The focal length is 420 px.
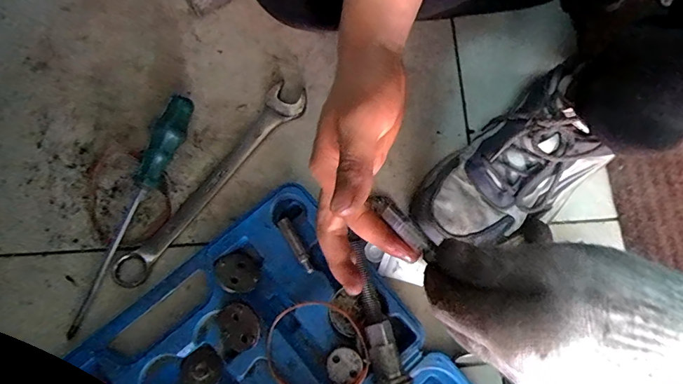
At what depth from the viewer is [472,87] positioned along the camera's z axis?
45.8cm

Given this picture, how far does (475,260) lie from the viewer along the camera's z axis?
0.234 m

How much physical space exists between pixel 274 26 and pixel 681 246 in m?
0.479

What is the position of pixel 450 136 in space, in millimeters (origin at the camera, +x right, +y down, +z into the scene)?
(115, -58, 442)

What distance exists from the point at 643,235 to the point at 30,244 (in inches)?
23.66

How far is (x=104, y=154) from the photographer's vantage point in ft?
1.379

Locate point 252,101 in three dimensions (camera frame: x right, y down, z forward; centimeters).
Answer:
(-9.5, -9.6, 44.3)

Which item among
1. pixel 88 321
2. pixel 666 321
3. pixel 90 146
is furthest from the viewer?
pixel 90 146

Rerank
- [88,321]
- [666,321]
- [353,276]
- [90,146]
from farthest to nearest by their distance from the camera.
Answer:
[90,146]
[88,321]
[353,276]
[666,321]

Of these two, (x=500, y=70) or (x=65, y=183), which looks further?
(x=500, y=70)

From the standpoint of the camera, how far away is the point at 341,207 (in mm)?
225

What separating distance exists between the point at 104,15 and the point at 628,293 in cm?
51.7

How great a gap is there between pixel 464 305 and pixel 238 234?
0.231m

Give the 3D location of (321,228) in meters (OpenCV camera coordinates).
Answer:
(-0.014, 0.025, 0.292)

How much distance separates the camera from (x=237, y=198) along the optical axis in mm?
421

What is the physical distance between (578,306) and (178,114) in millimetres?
370

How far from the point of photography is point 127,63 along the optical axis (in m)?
0.442

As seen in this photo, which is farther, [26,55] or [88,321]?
[26,55]

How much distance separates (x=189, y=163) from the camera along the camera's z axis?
42.4cm

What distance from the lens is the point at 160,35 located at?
0.454 m

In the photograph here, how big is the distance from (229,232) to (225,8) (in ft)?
0.845

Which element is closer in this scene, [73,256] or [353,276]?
[353,276]

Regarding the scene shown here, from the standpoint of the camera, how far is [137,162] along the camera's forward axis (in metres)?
0.416
